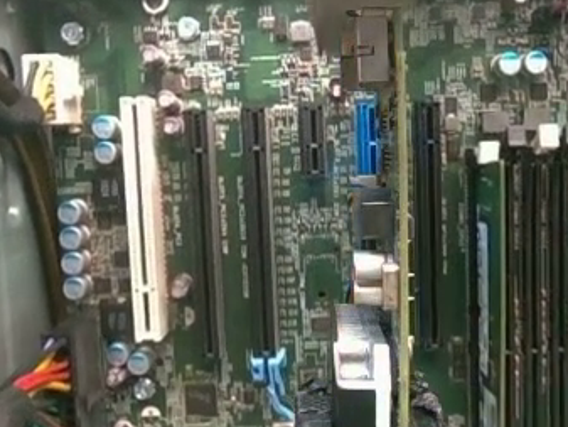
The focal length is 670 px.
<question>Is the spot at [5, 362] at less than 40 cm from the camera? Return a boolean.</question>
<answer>True</answer>
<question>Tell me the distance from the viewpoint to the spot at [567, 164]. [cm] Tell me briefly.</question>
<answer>23.1 cm or so.</answer>
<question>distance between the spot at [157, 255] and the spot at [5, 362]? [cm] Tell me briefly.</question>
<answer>It's about 5.9 cm.</answer>
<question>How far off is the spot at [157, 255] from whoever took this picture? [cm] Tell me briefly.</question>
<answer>23.9 cm.</answer>
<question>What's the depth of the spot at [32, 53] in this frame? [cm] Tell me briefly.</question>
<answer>Its depth is about 24.4 cm.</answer>
